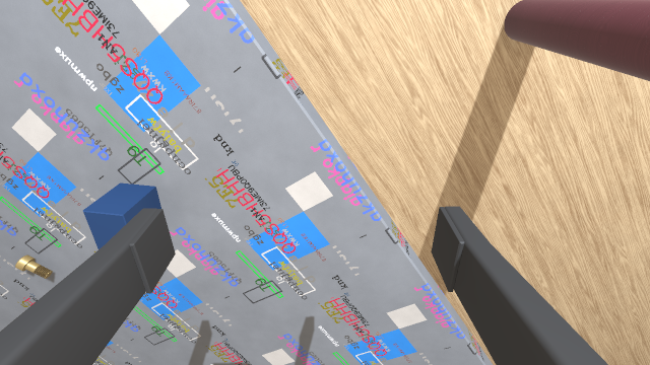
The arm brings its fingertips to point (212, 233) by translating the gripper 11.8 centimetres left, 14.8 centimetres down and 19.6 centimetres forward.
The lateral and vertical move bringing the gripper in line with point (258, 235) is 6.5 centimetres left and 14.6 centimetres down.
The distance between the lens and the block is 31.3 centimetres.
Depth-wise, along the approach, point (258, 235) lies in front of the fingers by 18.9 centimetres.
